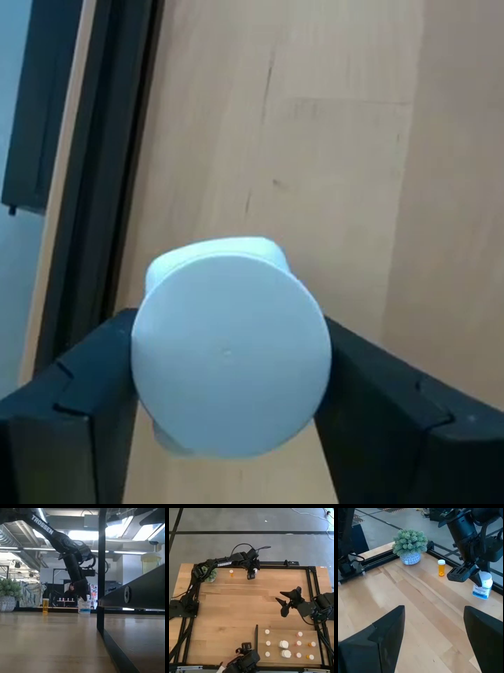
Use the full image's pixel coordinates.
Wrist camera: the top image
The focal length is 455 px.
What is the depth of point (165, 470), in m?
0.182
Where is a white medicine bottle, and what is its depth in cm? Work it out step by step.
Location: (228, 349)
Edges: (231, 238), (231, 458)
Size in the image = 458 − 238 = 220 px
Physical size ≈ 4.9 cm
Distance from the camera = focal length × physical size ÷ size in the image = 455 × 4.9 ÷ 220 = 10.1 cm
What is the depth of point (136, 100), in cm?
19.9
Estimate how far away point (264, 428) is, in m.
0.094
